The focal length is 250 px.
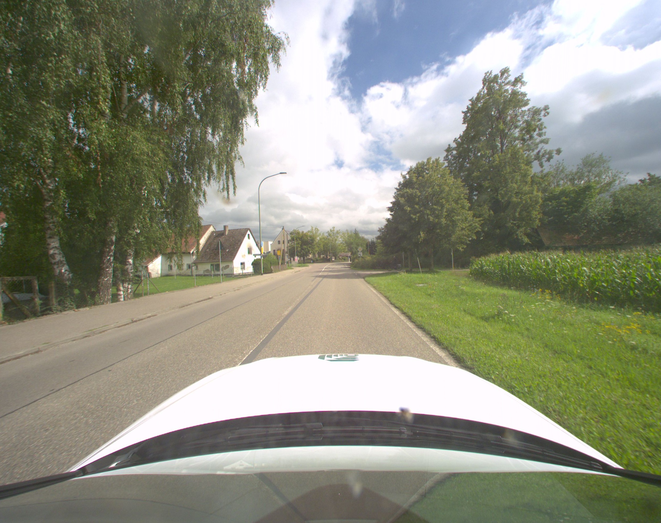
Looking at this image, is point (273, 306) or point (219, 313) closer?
point (219, 313)

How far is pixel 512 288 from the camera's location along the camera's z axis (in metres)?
11.2

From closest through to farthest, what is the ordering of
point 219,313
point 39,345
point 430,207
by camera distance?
point 39,345
point 219,313
point 430,207

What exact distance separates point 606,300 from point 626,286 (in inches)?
30.5

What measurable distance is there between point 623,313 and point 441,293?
452 centimetres

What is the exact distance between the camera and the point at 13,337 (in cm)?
514

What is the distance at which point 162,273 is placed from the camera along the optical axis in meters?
39.1

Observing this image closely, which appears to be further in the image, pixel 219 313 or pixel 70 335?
pixel 219 313

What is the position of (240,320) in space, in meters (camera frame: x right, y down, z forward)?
(-2.52, 1.58, 6.58)

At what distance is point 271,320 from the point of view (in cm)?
632

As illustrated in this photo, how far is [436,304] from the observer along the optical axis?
769cm

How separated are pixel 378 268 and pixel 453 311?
2840cm

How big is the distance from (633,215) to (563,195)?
6.18m

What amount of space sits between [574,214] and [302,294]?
1264 inches

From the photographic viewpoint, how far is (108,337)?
17.4 ft

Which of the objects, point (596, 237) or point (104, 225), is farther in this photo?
point (596, 237)

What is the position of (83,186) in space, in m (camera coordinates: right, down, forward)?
(-6.91, -1.98, 6.78)

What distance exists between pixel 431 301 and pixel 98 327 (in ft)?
29.9

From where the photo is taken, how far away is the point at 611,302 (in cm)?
788

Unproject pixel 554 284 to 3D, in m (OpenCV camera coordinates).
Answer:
(8.70, 0.96, 9.82)

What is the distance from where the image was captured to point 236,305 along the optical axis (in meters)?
8.81

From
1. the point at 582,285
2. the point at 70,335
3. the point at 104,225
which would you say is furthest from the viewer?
the point at 104,225

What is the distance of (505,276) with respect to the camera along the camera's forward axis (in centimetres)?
1331
